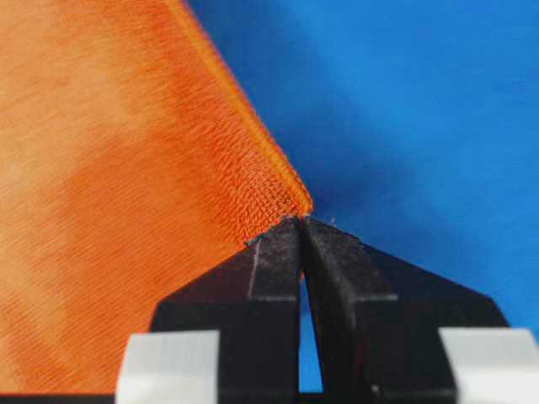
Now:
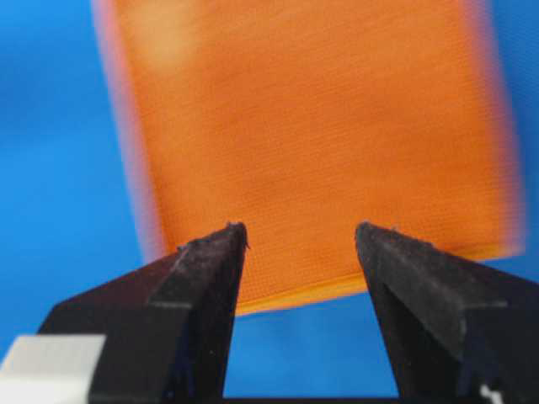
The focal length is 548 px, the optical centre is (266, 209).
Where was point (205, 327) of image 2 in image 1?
on the gripper
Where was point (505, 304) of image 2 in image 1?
on the gripper
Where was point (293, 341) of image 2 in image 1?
out of view
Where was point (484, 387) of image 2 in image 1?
on the gripper
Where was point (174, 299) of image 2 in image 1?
on the gripper
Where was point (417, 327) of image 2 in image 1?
on the gripper
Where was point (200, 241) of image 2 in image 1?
on the gripper
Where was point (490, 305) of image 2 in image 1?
on the gripper
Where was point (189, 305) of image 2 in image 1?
on the gripper
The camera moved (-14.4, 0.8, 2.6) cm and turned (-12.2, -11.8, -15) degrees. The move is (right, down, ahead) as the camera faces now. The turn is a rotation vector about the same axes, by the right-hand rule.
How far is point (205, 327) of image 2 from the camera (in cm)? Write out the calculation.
In image 1: it moves with the camera, so can't triangulate
Depth by eye ~ 9.7 cm
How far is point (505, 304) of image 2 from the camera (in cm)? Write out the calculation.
In image 1: it moves with the camera, so can't triangulate
Depth by eye ~ 8.6 cm
